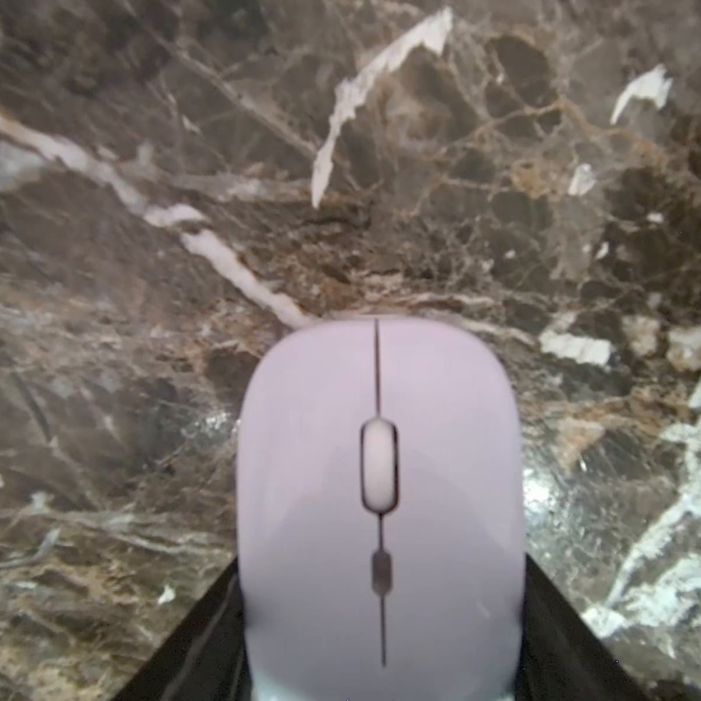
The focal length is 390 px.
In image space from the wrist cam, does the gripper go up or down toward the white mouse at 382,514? up
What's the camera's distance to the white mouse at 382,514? 74 millimeters
